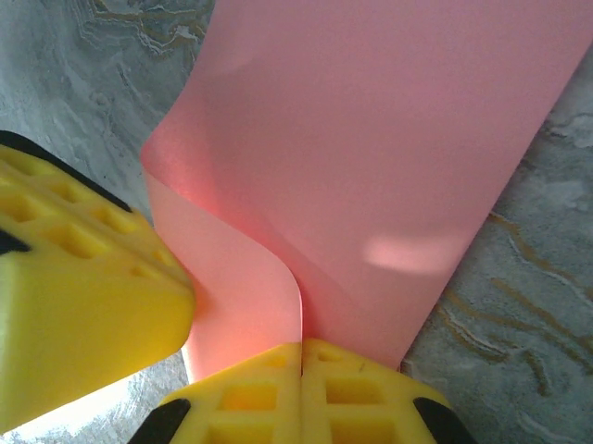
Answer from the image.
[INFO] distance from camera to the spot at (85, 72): 0.154 meters
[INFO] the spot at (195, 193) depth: 0.118 meters
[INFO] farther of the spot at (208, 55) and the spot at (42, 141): the spot at (42, 141)
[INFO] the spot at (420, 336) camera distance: 0.080 meters
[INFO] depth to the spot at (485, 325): 0.073 meters
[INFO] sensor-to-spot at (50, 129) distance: 0.174 meters
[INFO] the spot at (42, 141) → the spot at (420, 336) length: 0.195 meters
